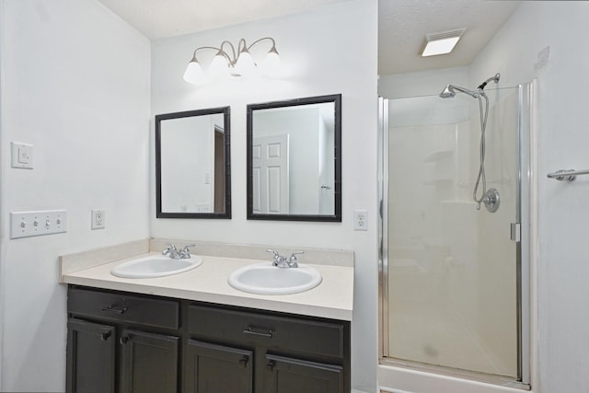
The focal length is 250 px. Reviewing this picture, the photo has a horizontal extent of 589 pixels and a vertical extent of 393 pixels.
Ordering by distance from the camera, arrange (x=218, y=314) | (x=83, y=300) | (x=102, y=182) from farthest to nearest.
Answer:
1. (x=102, y=182)
2. (x=83, y=300)
3. (x=218, y=314)

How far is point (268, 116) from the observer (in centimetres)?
150

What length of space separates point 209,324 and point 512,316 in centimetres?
164

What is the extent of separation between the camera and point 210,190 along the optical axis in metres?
1.62

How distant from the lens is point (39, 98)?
1106mm

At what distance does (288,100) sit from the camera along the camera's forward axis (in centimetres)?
146

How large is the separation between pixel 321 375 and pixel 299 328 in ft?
0.56

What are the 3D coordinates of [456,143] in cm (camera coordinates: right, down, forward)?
(102, -33, 159)

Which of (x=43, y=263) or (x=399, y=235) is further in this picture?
(x=399, y=235)

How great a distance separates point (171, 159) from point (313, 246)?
1.10m

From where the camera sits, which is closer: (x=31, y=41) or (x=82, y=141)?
(x=31, y=41)

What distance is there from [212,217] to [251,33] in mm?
1154

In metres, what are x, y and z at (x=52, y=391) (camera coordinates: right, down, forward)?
(-1.11, 0.90, 1.17)

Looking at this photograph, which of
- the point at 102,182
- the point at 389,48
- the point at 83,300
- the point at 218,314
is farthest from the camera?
the point at 389,48

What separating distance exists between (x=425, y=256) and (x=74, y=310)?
1955mm

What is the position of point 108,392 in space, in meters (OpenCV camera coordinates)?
(-0.84, 0.89, 1.15)

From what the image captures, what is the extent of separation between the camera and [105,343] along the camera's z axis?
1150 mm

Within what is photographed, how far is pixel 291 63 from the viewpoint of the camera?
1479mm

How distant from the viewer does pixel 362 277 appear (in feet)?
4.48

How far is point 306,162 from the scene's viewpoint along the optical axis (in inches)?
56.9

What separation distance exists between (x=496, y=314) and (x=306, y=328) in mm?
1310

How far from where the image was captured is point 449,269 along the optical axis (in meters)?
1.63

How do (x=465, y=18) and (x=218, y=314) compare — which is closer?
(x=218, y=314)
